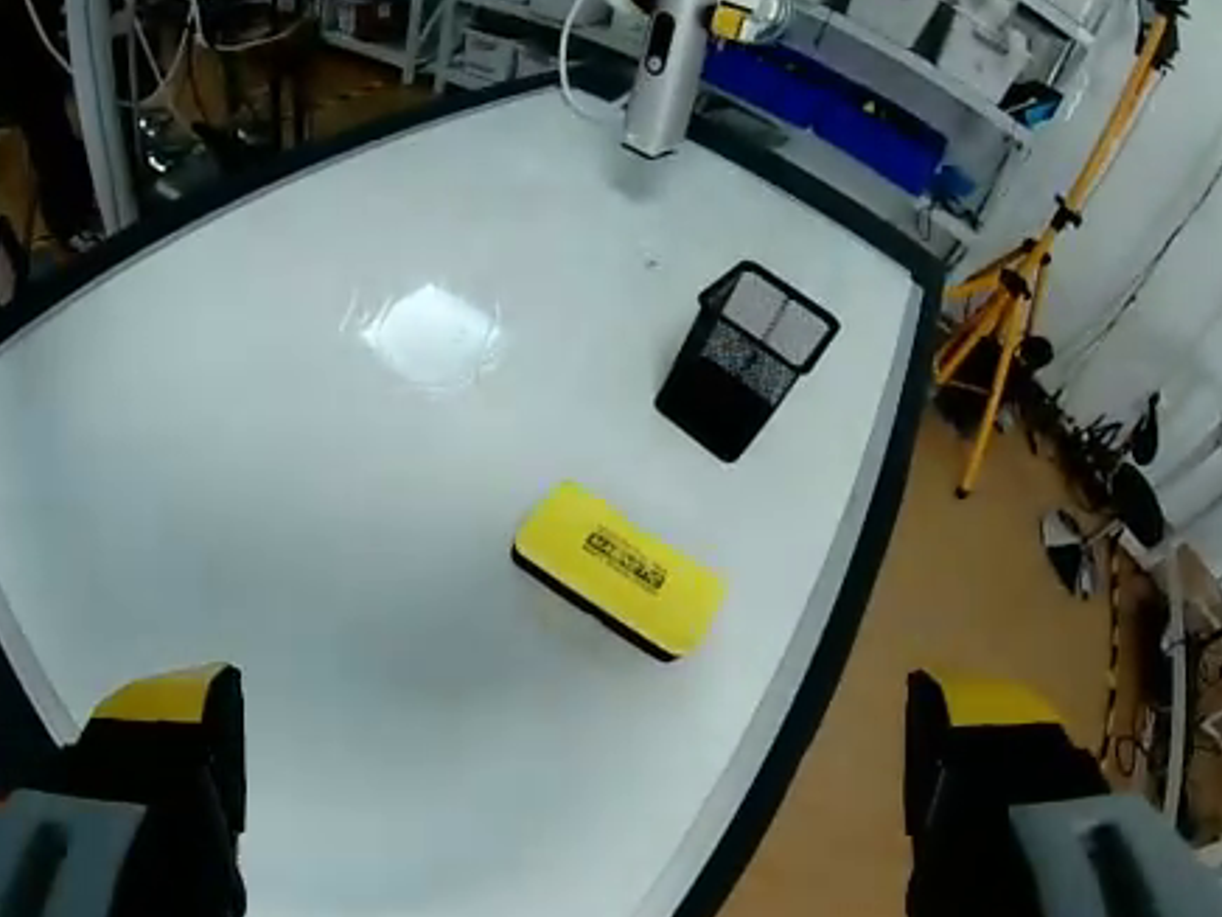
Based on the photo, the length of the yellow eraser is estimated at 0.11m.
